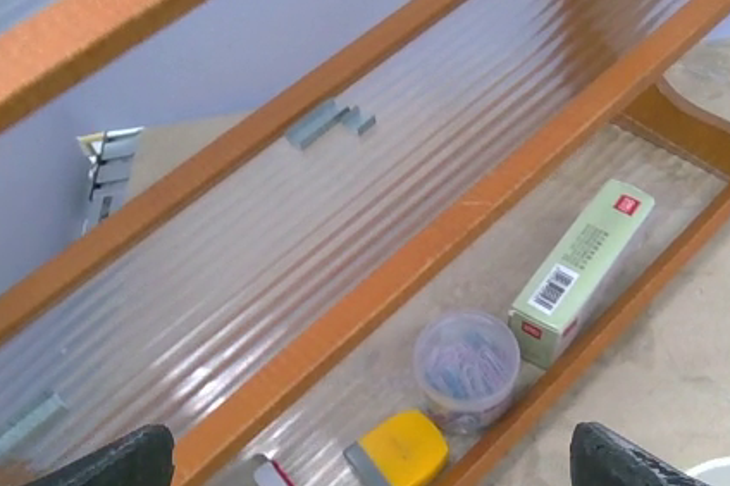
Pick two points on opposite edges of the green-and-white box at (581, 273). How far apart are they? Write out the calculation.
Actual size: about 3.6 cm
Edges: (552, 251), (600, 287)
Size in the image = sqrt((600 - 552)^2 + (287 - 251)^2) = 60 px
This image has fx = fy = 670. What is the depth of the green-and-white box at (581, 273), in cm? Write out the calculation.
Depth = focal length * actual size / size in the image = 670 * 3.6 / 60 = 40.2 cm
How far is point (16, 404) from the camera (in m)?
0.282
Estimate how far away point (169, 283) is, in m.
0.307
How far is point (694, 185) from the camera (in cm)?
48.6
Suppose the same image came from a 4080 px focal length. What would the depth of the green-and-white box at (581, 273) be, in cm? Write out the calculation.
Depth = focal length * actual size / size in the image = 4080 * 3.6 / 60 = 244.8 cm
